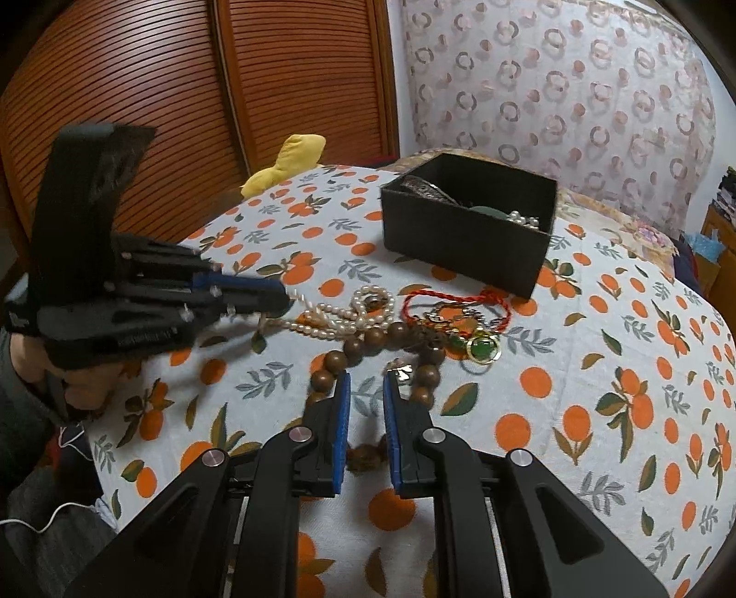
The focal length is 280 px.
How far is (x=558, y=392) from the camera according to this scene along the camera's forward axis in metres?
0.131

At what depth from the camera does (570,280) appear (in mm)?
191

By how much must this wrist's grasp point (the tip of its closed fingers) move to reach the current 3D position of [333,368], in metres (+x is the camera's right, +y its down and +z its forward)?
(-0.019, -0.005, 0.024)

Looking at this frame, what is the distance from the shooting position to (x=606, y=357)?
0.139 meters

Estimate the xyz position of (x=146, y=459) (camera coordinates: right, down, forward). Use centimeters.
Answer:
(-14.1, 9.5, 12.0)

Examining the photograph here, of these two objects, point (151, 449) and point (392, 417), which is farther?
point (151, 449)

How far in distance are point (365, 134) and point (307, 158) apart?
0.658m

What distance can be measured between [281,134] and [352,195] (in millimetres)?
675

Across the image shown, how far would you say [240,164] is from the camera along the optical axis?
29.17 inches

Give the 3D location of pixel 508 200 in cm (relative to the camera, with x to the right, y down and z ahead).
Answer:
(14.5, -11.2, 24.8)

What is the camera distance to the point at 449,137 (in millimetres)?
1798

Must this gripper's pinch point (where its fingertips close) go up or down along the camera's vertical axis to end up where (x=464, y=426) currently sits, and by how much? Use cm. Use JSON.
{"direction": "down", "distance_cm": 2.2}

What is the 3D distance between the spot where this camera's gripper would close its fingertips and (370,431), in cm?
2.5

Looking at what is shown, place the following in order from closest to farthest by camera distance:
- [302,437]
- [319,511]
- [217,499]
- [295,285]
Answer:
[217,499]
[302,437]
[319,511]
[295,285]

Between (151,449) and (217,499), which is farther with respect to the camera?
(151,449)

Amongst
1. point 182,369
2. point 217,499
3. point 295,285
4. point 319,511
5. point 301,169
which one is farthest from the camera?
point 301,169

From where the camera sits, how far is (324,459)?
0.071 meters

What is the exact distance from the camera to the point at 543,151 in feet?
4.606

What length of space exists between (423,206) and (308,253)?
0.372 feet

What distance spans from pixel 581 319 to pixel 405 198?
0.157 m

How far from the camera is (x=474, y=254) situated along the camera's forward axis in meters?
0.188

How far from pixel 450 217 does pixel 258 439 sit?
0.595ft

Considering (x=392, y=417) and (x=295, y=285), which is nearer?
(x=392, y=417)

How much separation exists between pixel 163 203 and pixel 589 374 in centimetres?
91.9

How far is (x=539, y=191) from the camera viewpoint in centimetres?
22.0

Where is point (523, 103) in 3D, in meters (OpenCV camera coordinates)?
(1.030, -1.357, 1.270)

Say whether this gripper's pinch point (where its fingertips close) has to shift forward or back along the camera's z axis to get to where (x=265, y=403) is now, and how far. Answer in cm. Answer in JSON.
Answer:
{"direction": "forward", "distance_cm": 2.1}
